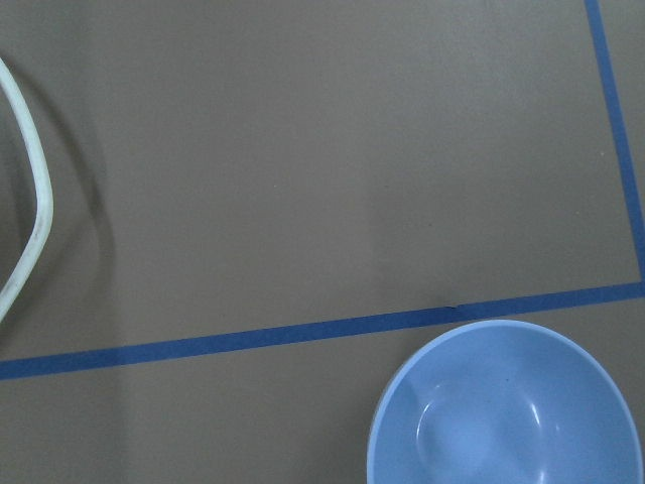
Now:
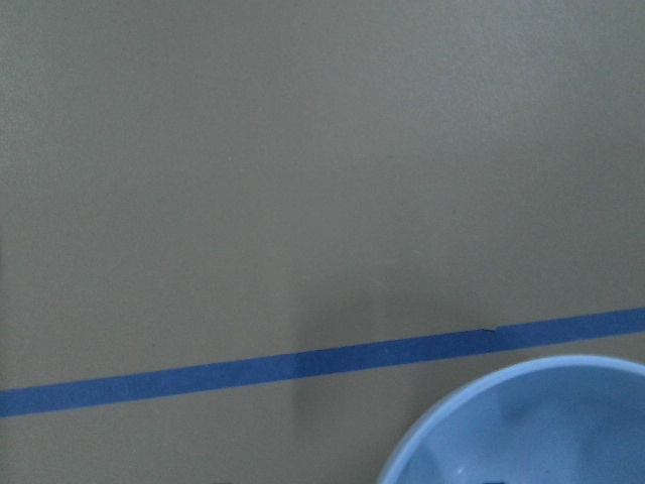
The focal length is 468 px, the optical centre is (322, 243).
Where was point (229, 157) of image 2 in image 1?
[274, 185]
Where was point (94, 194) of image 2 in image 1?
[180, 210]
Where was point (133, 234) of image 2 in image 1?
[208, 239]
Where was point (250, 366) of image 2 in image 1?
[290, 330]
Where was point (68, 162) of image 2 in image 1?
[161, 188]
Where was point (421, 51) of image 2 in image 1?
[409, 111]
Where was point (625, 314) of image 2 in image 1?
[544, 297]
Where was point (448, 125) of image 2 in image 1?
[427, 164]
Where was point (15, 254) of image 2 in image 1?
[126, 252]
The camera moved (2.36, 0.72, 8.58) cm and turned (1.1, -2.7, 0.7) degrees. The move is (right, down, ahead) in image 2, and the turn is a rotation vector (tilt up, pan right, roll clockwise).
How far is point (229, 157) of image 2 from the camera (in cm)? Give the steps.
Match in image 1: (274, 185)
Lens distortion: small
Corrected for the turn = (274, 185) rotated by (-1.1, 2.7, -0.7) degrees = (296, 195)
Disparity in x = 296 - 229 = 67 px
Pixels from centre = 296 - 322 = -26 px
Depth = (focal length × move right - pixels from centre × move ahead) / disparity = (468 × 2.36 - (-26) × 8.58) / 67 = (1104.48 - (-223.08)) / 67 = 1327.56 / 67 = 19.8 cm
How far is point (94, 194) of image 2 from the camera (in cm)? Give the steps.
Match in image 1: (180, 210)
Lens distortion: small
Corrected for the turn = (180, 210) rotated by (-1.1, 2.7, -0.7) degrees = (204, 221)
Disparity in x = 204 - 94 = 110 px
Pixels from centre = 204 - 322 = -118 px
Depth = (focal length × move right - pixels from centre × move ahead) / disparity = (468 × 2.36 - (-118) × 8.58) / 110 = (1104.48 - (-1012.44)) / 110 = 2116.92 / 110 = 19.2 cm
